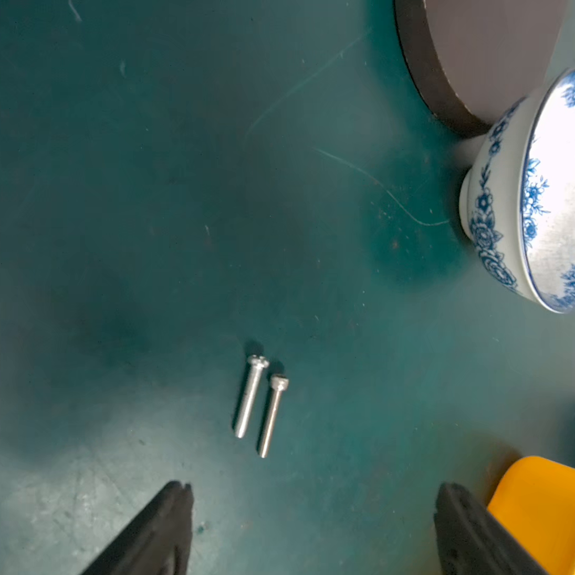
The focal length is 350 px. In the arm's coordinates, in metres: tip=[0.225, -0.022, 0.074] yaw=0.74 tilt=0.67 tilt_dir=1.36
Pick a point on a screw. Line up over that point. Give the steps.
Screw: at (255, 362)
Where the gripper would land: (236, 422)
Offset right in the image ~ 0.008 m
Offset up in the image ~ 0.024 m
Image right, in the arm's axes = (cos(yaw), sin(yaw)) = (cos(0.74), sin(0.74)) = (0.738, 0.674)
Image up, in the arm's axes = (-sin(yaw), cos(yaw)) = (-0.674, 0.738)
Move = offset right * image right + offset up * image up = 0.008 * (0.738, 0.674) + 0.024 * (-0.674, 0.738) = (-0.010, 0.023) m
New position = tip + move = (0.225, -0.022) + (-0.010, 0.023) = (0.215, 0.001) m
Distance to move = sqrt((-0.010)**2 + 0.023**2) = 0.025 m
Already lined up (within 0.02 m)? 0.025 >= 0.02, so no
